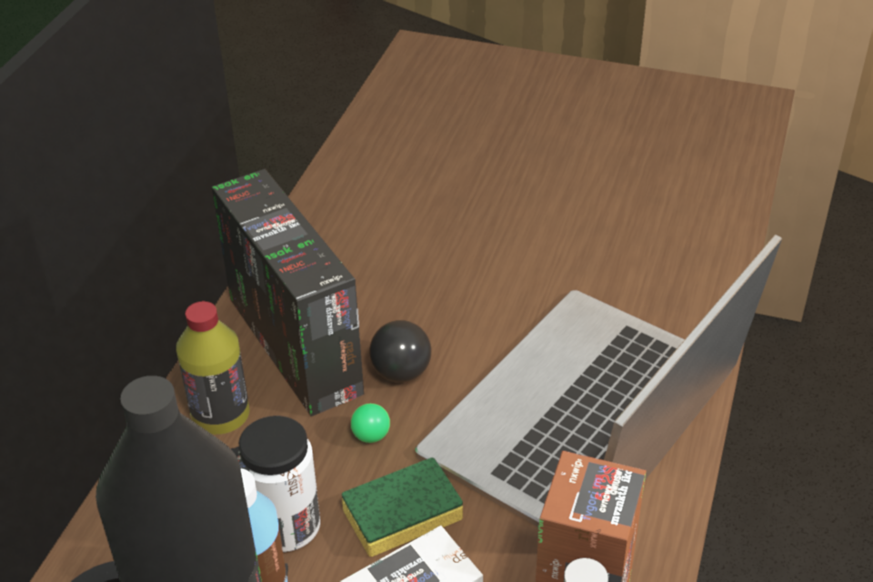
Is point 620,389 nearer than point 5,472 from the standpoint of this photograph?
Yes

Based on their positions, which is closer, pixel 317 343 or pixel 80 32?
pixel 317 343

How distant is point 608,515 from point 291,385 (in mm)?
493

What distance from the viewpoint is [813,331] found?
2763mm

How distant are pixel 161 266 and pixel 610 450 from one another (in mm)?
1118

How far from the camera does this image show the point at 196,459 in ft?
2.403

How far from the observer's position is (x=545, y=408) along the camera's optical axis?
1302 mm

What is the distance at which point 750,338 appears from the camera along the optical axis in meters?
2.749

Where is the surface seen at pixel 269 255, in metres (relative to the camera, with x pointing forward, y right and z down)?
(1.255, -0.167, -0.035)

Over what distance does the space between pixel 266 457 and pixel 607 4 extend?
2519 millimetres

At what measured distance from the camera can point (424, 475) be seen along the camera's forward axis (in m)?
1.219

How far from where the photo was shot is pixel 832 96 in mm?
2405

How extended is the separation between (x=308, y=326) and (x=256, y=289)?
11.9 centimetres

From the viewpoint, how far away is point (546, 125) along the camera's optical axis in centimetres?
171.1

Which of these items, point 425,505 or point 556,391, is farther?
point 556,391

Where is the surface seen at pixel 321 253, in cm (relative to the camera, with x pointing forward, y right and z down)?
(125.7, -11.5, -3.8)

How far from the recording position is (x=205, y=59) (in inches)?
79.16
